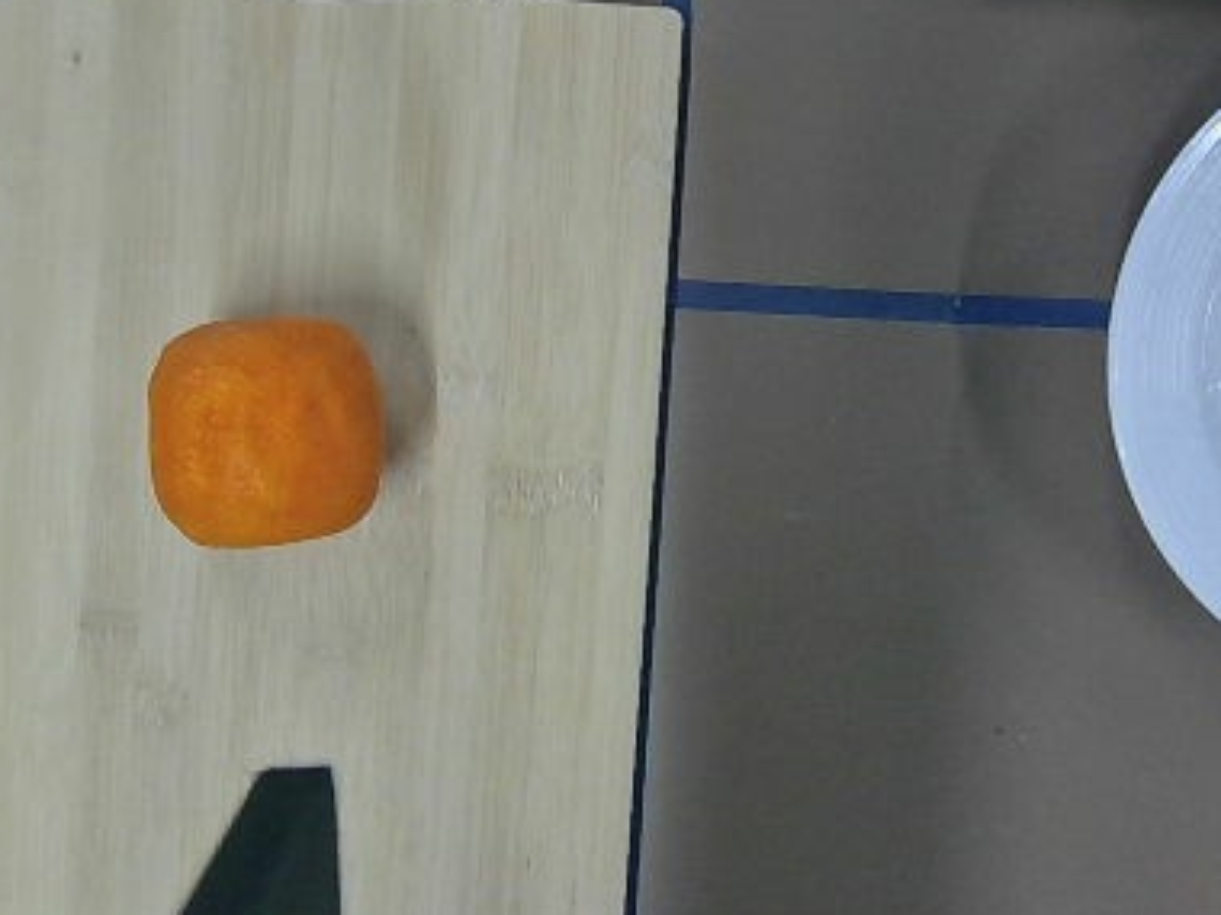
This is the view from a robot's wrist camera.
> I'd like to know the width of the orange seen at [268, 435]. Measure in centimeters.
I'd say 6.9 cm.
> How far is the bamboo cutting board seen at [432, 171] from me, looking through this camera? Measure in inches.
About 19.8 in.
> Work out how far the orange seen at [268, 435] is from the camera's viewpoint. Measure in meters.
It's roughly 0.447 m from the lens.
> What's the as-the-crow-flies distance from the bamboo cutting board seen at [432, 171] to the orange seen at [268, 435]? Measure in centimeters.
~10.9 cm
